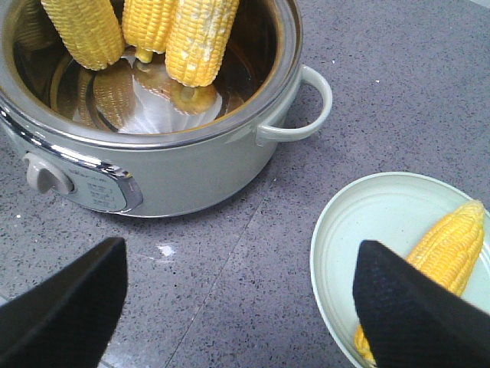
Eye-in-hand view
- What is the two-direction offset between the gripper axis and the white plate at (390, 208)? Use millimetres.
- right: 145 mm / down: 98 mm
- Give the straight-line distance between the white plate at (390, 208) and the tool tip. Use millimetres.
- 293 mm
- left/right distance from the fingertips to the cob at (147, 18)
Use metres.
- left: 0.080 m
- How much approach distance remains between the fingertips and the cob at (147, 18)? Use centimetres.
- 24.6 cm
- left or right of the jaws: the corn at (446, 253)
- right
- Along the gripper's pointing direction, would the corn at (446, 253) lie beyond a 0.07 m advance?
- yes
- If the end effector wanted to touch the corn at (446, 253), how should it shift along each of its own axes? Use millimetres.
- right: 169 mm / down: 107 mm / forward: 170 mm
